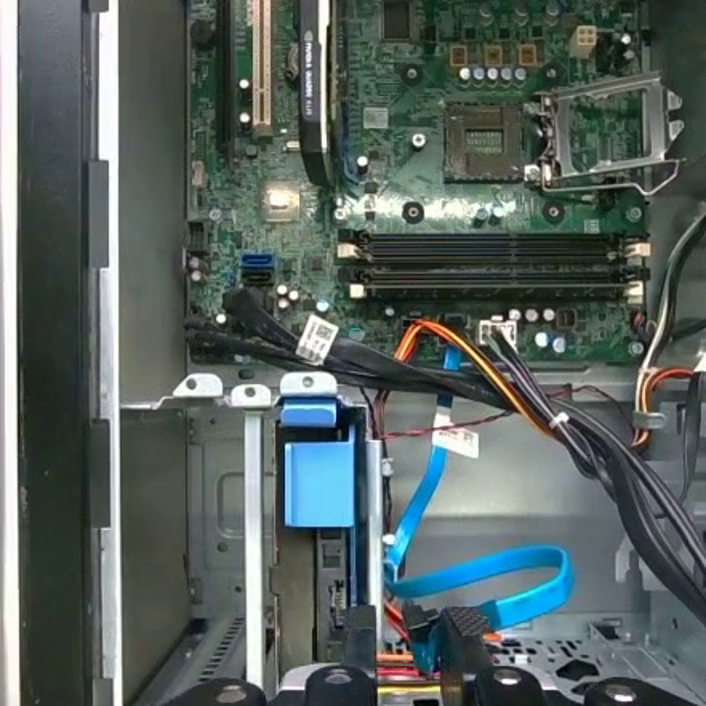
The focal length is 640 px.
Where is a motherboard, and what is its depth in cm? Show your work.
Position in the image: (383, 151)
Edge pixels: (188, 181), (628, 181)
Size in pixels = 628 - 188 = 440 px
Actual size ≈ 23.2 cm
Distance from the camera = focal length · actual size / size in pixels = 640 · 23.2 / 440 = 33.7 cm
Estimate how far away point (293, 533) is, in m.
0.201
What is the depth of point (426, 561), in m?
0.355
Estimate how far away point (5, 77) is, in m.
0.358
